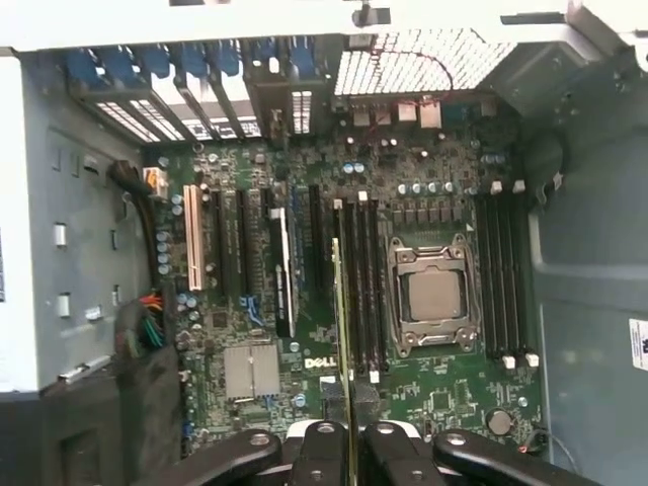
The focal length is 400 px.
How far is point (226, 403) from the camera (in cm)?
33.8
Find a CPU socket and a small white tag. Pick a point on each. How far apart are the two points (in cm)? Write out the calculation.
CPU socket: at (432, 304), depth ≈ 34.0 cm
Small white tag: at (638, 326), depth ≈ 24.4 cm
Difference across the image ≈ 10.1 cm
Depth difference = 34.0 - 24.4 = 9.6 cm
Distance = sqrt(difference across the image^2 + depth difference^2) = sqrt(10.1^2 + 9.6^2) = 13.9 cm
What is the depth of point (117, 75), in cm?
22.6
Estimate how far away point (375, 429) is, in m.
0.113
